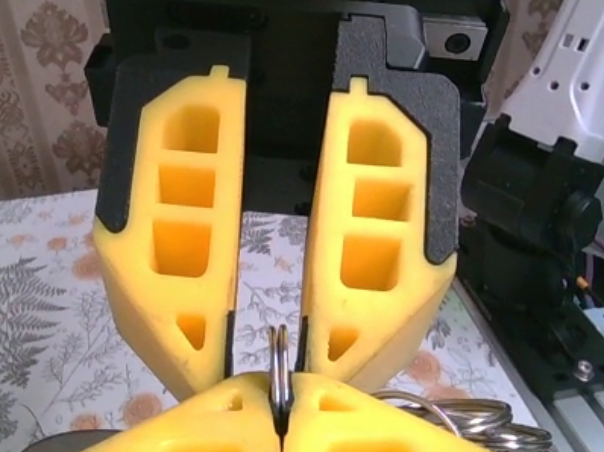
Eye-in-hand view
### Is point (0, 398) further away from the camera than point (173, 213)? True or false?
True

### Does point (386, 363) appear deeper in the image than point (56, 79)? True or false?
False

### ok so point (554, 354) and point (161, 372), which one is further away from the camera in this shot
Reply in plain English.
Point (554, 354) is the more distant one.

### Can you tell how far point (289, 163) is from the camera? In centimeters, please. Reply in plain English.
It's 15.9 centimeters away.

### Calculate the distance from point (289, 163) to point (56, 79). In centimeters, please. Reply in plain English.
Estimated: 55.1 centimeters.

